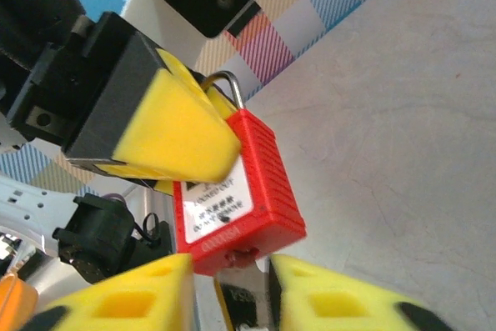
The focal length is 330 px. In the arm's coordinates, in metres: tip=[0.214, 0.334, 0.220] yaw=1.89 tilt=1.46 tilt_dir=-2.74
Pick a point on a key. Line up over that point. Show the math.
Key: at (250, 299)
Going straight down, the gripper lands at: (240, 278)
Offset right in the picture ≈ 0.000 m
Offset up in the picture ≈ -0.004 m
Picture right, in the arm's axes = (cos(yaw), sin(yaw)) = (cos(1.89), sin(1.89)) = (-0.314, 0.949)
Picture up, in the arm's axes = (-sin(yaw), cos(yaw)) = (-0.949, -0.314)
Move = offset right × picture right + offset up × picture up = 0.000 × (-0.314, 0.949) + (-0.004) × (-0.949, -0.314) = (0.004, 0.001) m
Target = tip + move = (0.214, 0.334) + (0.004, 0.001) = (0.218, 0.335) m
Length of the move = √(0.004² + 0.001²) = 0.004 m
Lined up before the move (within 0.02 m)? 0.004 < 0.02, so yes
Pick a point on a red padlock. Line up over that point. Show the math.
Red padlock: at (242, 176)
Going straight down, the gripper lands at: (240, 278)
Offset right in the picture ≈ 0.013 m
Offset up in the picture ≈ 0.021 m
Picture right, in the arm's axes = (cos(yaw), sin(yaw)) = (cos(1.89), sin(1.89)) = (-0.314, 0.949)
Picture up, in the arm's axes = (-sin(yaw), cos(yaw)) = (-0.949, -0.314)
Move = offset right × picture right + offset up × picture up = 0.013 × (-0.314, 0.949) + 0.021 × (-0.949, -0.314) = (-0.024, 0.006) m
Target = tip + move = (0.214, 0.334) + (-0.024, 0.006) = (0.190, 0.340) m
Length of the move = √((-0.024)² + 0.006²) = 0.025 m
Lined up before the move (within 0.02 m)? 0.025 ≥ 0.02, so no
